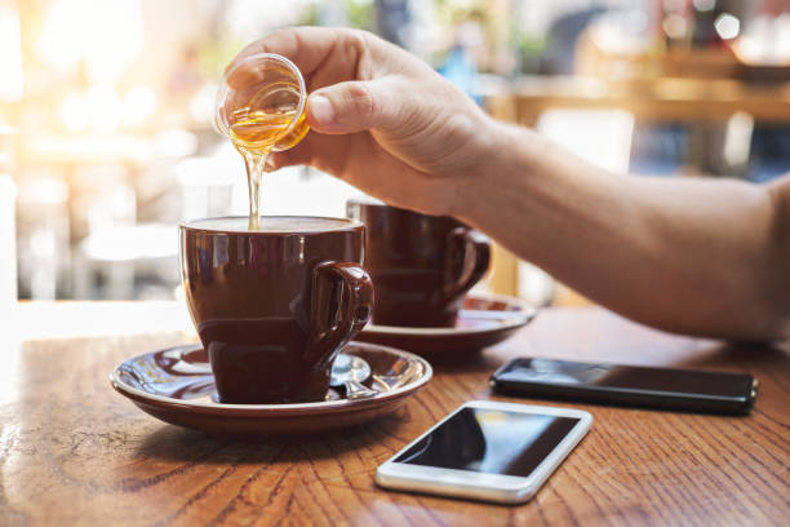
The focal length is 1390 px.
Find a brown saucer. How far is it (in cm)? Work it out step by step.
Location: (198, 407)
Opposite edges: (118, 392), (425, 384)
Apparent size = √((425 - 118)² + (392 - 384)²) = 307 px
Physical size ≈ 14.5 cm
Distance = focal length · physical size / apparent size = 1390 · 14.5 / 307 = 65.7 cm
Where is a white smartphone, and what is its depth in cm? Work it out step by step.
Location: (487, 452)
Opposite edges: (376, 478), (587, 429)
Apparent size = √((587 - 376)² + (478 - 429)²) = 217 px
Physical size ≈ 9.6 cm
Distance = focal length · physical size / apparent size = 1390 · 9.6 / 217 = 61.5 cm
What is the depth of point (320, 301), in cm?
66.1
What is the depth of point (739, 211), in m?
0.938
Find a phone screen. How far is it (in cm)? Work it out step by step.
Location: (626, 377)
Opposite edges: (502, 370), (750, 385)
Apparent size = √((750 - 502)² + (385 - 370)²) = 248 px
Physical size ≈ 13.6 cm
Distance = focal length · physical size / apparent size = 1390 · 13.6 / 248 = 76.2 cm
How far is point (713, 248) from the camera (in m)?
0.923
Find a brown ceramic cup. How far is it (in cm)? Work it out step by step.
Location: (275, 302)
Opposite edges: (273, 401), (275, 217)
Apparent size = √((275 - 273)² + (401 - 217)²) = 184 px
Physical size ≈ 8.7 cm
Distance = focal length · physical size / apparent size = 1390 · 8.7 / 184 = 65.7 cm
